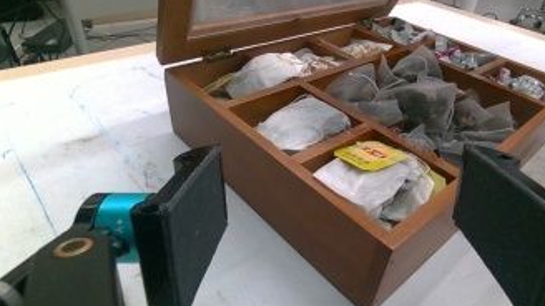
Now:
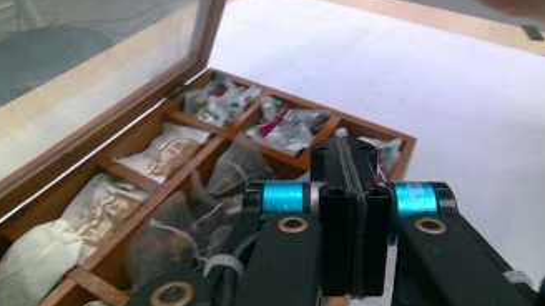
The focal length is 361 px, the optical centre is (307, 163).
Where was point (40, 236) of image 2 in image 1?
[273, 57]
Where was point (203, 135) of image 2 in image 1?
[386, 47]
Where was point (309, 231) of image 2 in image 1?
on the gripper
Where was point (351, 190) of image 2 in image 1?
moved
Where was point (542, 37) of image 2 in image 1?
out of view
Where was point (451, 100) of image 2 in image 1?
out of view
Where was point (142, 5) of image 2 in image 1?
out of view
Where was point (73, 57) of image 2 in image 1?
out of view
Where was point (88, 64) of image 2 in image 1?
out of view
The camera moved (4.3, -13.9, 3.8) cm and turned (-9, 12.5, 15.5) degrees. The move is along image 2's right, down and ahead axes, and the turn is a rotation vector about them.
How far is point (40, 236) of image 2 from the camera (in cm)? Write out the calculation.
Same point in image 1: (273, 57)
Lens distortion: small
Corrected for the turn = (273, 57) rotated by (9, -12.5, -15.5) degrees = (147, 10)
Parallax in y = 10 - 236 = -226 px
Pixels from centre = 10 - 163 = -153 px
Depth = (focal length · move down - pixels from centre · move ahead) / parallax = (361 · (-13.9) - (-153) · 3.8) / (-226) = (-5017.9 - (-581.4)) / (-226) = -4436.5 / (-226) = 19.6 cm
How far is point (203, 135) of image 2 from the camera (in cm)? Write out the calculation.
Same point in image 1: (386, 47)
Lens distortion: small
Corrected for the turn = (386, 47) rotated by (9, -12.5, -15.5) degrees = (266, -24)
Parallax in y = -24 - 135 = -159 px
Pixels from centre = -24 - 163 = -187 px
Depth = (focal length · move down - pixels from centre · move ahead) / parallax = (361 · (-13.9) - (-187) · 3.8) / (-159) = (-5017.9 - (-710.6)) / (-159) = -4307.3 / (-159) = 27.1 cm
